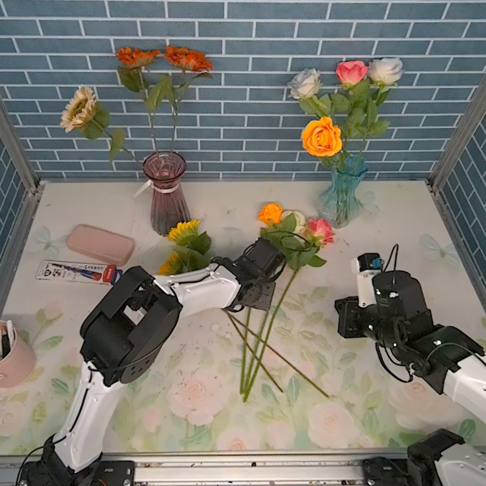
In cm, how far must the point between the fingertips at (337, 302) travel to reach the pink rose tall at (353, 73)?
50.8
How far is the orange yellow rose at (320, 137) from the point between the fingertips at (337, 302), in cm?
32.6
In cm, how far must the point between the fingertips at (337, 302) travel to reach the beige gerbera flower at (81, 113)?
60.1
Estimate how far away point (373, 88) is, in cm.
97.1
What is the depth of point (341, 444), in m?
0.801
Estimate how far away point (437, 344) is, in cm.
58.1
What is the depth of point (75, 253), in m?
1.083
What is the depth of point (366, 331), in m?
0.709
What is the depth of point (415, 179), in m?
1.266
